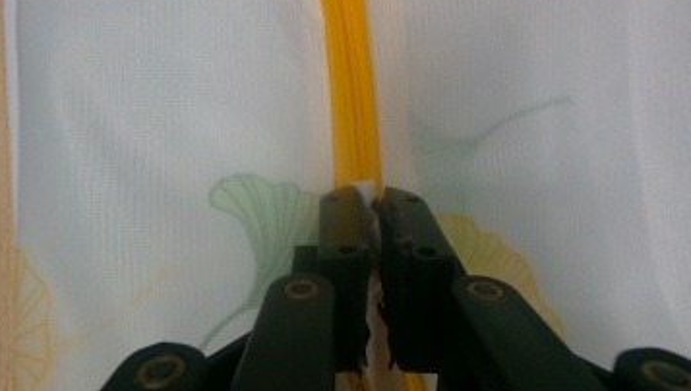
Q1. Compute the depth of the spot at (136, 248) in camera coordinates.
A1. 9.9 cm

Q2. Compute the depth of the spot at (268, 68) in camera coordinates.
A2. 10.7 cm

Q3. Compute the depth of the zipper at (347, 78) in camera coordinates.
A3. 10.7 cm

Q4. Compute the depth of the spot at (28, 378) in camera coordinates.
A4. 9.4 cm

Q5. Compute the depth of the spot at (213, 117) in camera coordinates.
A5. 10.6 cm

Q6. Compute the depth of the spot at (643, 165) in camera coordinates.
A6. 14.5 cm

